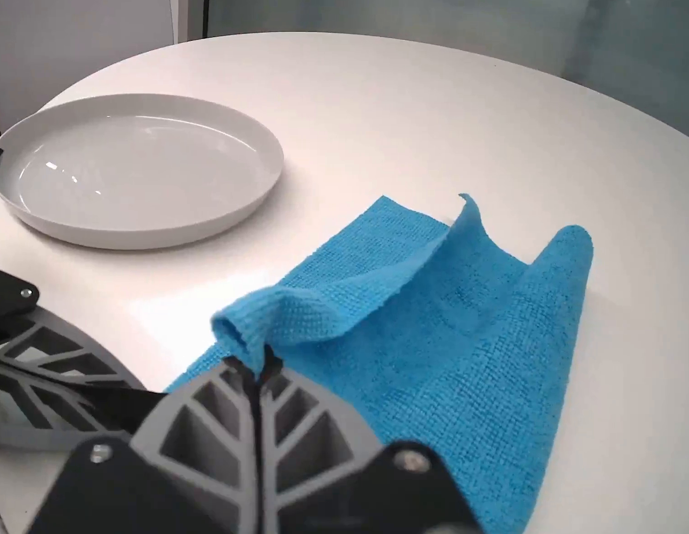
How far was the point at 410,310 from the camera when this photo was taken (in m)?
0.21

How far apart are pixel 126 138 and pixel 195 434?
28.3 cm

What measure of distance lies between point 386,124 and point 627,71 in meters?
0.65

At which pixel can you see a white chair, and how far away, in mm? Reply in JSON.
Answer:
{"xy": [71, 12], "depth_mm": 727}

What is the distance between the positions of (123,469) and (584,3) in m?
0.99

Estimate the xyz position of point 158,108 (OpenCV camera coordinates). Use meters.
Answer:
(-0.143, -0.126, 0.323)

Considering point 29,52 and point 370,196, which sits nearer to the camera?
point 370,196

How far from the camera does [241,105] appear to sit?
1.283 ft

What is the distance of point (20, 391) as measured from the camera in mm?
114

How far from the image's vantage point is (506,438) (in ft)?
0.56

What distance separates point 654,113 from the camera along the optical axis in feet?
2.63

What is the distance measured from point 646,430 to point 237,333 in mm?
202

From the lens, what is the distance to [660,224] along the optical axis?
379mm

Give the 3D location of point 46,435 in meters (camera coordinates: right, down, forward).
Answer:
(-0.087, 0.052, 0.116)

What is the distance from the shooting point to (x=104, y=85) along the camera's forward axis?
1.226 feet

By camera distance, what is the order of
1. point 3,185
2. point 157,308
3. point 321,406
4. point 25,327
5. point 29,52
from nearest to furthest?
point 321,406
point 25,327
point 157,308
point 3,185
point 29,52

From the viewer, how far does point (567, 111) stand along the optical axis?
23.04 inches

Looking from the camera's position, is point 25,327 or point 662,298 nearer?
point 25,327
